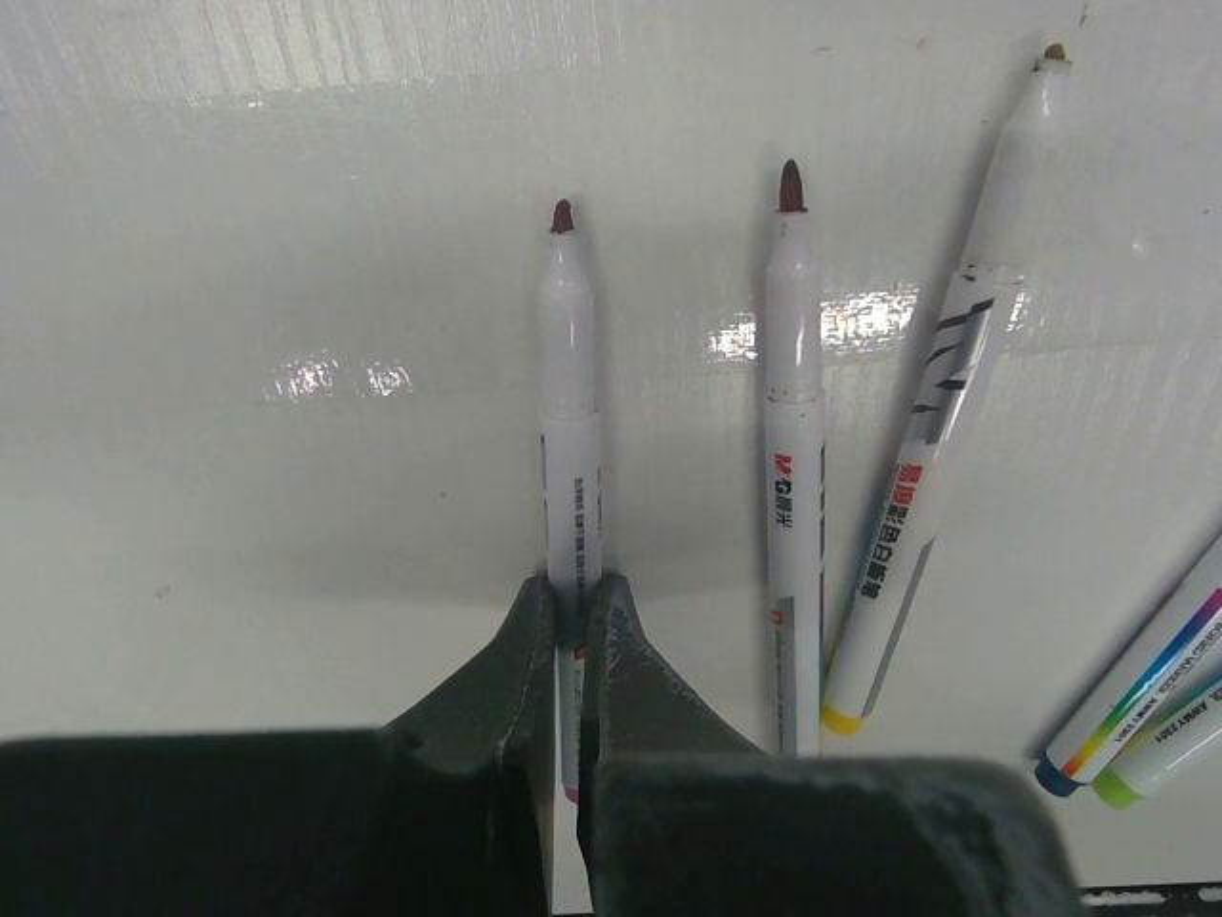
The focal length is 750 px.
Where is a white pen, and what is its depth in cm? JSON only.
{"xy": [986, 285], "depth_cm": 10.8}
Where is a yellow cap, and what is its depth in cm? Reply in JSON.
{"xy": [842, 725], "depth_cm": 15.6}
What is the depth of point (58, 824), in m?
0.032
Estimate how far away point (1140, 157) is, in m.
0.104
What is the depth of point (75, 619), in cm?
15.3
